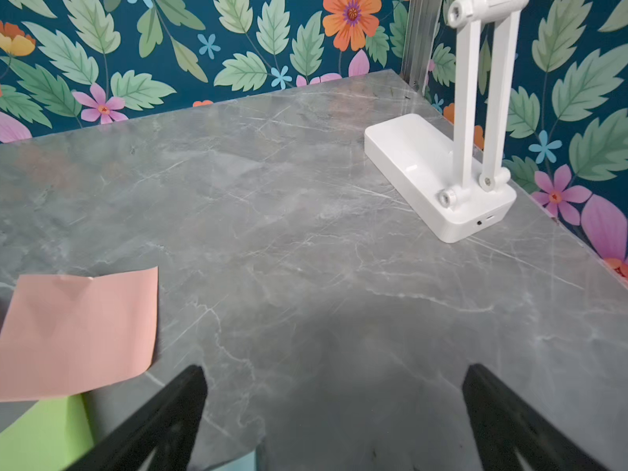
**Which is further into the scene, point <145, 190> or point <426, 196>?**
point <145, 190>

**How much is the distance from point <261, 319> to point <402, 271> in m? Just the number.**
0.106

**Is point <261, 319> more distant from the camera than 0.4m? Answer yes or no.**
no

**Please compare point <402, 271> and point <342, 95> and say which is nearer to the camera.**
point <402, 271>

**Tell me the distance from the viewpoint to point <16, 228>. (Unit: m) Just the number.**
0.258

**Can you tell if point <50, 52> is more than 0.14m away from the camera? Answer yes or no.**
yes

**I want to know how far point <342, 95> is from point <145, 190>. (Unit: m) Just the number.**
0.275

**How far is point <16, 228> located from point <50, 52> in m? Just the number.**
0.216

